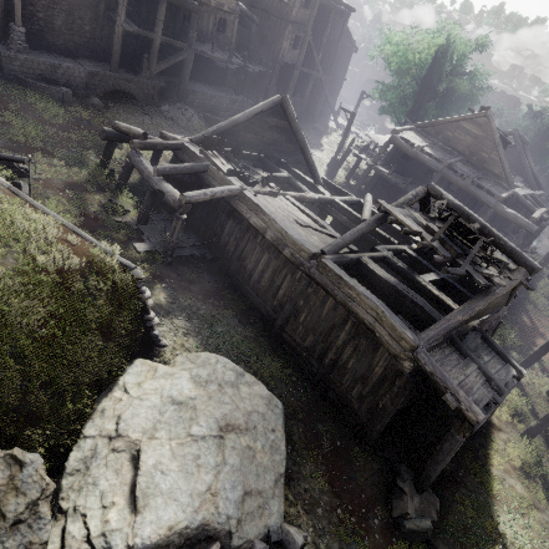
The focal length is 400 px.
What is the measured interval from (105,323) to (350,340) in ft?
23.9

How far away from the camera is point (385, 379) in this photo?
11.9 metres

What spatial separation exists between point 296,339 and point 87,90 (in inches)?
781

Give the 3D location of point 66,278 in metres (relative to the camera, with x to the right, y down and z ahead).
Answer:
(-4.60, 0.12, 9.04)

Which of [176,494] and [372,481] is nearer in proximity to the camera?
[176,494]

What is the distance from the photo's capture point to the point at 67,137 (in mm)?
20456

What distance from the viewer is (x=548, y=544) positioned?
11.9 metres

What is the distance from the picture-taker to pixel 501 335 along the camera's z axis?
22785mm

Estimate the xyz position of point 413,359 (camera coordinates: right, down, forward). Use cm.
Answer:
(401, 246, 1115)

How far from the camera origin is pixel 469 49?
3701cm

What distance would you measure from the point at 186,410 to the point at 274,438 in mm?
2552

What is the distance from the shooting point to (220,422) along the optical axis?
9.58 metres

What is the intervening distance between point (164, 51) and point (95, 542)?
2930 cm

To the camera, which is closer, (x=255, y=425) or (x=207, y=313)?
(x=255, y=425)

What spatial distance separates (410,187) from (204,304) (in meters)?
20.0

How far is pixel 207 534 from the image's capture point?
25.6ft

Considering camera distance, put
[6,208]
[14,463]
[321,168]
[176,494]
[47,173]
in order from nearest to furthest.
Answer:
1. [14,463]
2. [176,494]
3. [6,208]
4. [47,173]
5. [321,168]

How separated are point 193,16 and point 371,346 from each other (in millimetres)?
24256

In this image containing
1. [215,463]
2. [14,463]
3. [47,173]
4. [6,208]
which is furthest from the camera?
[47,173]

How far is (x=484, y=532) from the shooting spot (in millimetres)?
11412

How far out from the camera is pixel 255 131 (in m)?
21.0

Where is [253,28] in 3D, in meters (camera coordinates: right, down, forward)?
(-1.55, -18.69, 31.95)

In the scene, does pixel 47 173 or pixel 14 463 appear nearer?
pixel 14 463
